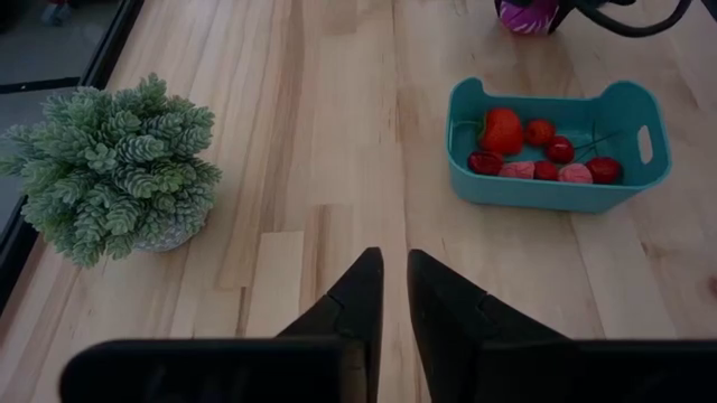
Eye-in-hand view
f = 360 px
- How wide should I open the fingers to get around the strawberry at pixel (501, 140)? Spell it out.
- three centimetres
- How far back from the lens is the spiky green potted plant? Spell it out.
- twenty-five centimetres
- Estimate the true distance between the teal tupperware at pixel (608, 116) and the small red ball at pixel (484, 160). Spell it out.
- eleven centimetres
